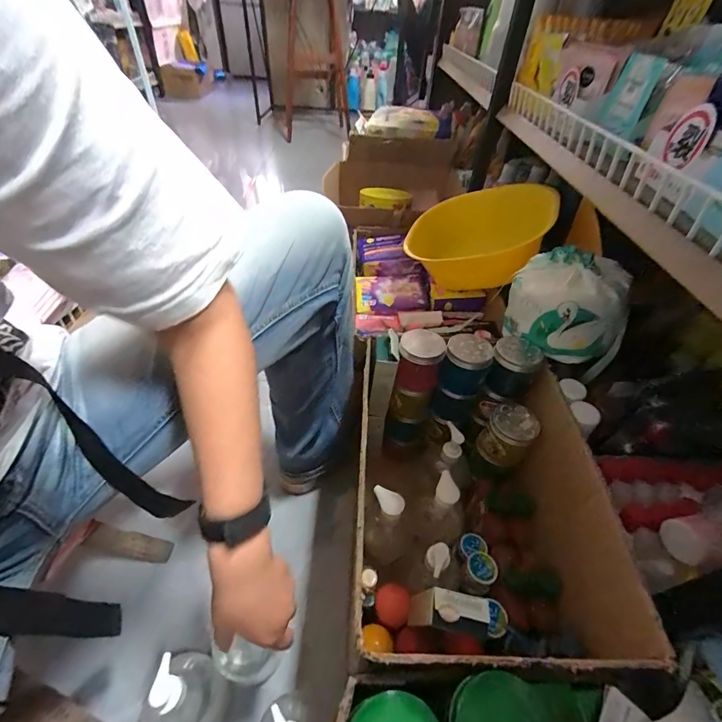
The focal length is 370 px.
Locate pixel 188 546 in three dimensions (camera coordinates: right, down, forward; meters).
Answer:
(-0.279, 0.300, 0.593)

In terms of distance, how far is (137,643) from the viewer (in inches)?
20.02

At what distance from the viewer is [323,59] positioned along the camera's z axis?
2.246 meters

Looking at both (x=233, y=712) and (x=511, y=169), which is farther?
(x=511, y=169)

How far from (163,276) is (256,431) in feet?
0.484

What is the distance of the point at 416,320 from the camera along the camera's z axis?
2.341 feet

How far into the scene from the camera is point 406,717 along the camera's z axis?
0.845ft

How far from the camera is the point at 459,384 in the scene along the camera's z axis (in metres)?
0.559

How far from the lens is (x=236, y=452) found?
0.318m

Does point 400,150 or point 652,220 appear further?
point 400,150

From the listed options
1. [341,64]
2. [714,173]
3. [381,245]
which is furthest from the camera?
[341,64]

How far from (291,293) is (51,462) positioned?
0.271 meters

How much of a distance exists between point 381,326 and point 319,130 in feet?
6.725

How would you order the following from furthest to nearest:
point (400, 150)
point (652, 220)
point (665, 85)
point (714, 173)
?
point (400, 150)
point (665, 85)
point (652, 220)
point (714, 173)

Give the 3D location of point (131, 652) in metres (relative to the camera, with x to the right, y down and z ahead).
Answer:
(-0.314, 0.400, 0.501)

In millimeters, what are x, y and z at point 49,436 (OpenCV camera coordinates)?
(-275, 66, 323)

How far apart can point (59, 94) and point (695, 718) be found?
58.8 cm

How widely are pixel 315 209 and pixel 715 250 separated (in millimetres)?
387

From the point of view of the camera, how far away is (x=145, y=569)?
0.566m

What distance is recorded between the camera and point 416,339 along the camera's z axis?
0.552 meters

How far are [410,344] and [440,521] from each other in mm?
298

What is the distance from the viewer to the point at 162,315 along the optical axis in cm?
25.9
